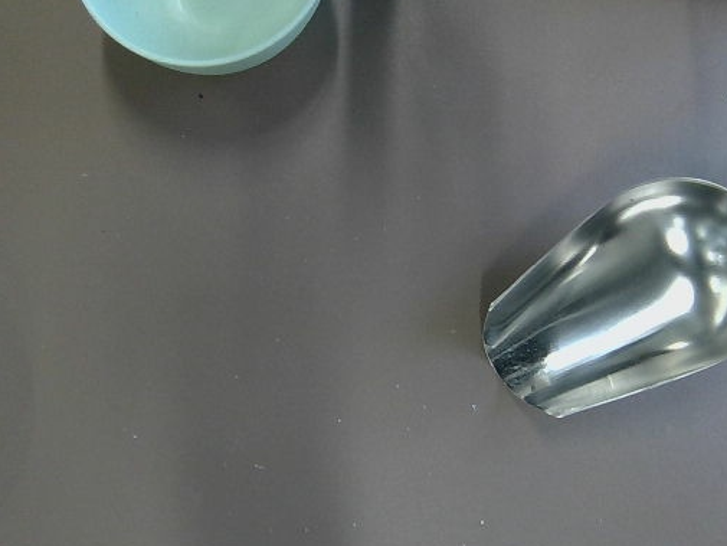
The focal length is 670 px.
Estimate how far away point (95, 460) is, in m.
0.373
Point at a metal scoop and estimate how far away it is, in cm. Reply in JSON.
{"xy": [660, 287], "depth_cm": 34.6}
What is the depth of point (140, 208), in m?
0.381
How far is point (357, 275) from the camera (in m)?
0.375
